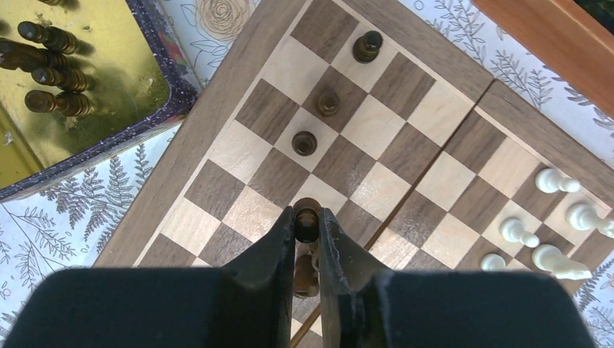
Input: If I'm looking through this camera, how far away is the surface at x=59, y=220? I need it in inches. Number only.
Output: 9.4
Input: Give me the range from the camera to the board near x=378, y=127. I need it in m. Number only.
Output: 0.202
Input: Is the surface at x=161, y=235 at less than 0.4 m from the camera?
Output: Yes
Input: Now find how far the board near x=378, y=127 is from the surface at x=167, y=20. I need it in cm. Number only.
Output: 15.6
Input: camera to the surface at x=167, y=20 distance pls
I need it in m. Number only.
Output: 0.213
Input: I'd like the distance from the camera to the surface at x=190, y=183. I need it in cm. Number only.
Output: 20.9
